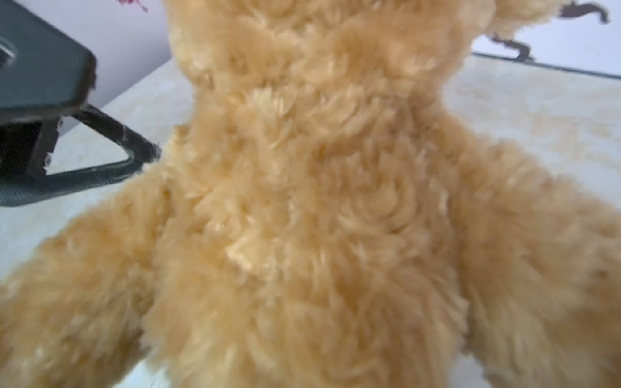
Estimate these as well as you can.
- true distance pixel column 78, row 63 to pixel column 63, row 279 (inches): 2.0
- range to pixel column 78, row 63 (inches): 2.8
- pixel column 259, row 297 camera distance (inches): 2.2
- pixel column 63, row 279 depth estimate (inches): 2.6
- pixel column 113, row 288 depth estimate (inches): 2.7
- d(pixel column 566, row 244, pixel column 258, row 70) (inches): 2.8
